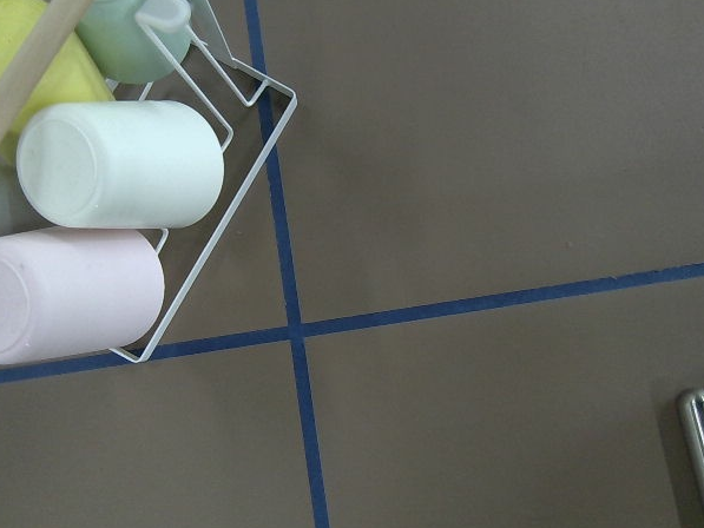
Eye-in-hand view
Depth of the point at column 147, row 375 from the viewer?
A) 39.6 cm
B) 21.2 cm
A
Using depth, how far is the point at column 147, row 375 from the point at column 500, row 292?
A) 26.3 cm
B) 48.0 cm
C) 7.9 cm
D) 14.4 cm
A
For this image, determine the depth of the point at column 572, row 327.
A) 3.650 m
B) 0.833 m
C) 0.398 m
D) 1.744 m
C
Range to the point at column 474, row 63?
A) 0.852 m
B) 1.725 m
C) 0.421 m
C
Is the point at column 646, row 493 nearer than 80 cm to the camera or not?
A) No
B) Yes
B
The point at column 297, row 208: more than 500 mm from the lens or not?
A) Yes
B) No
B
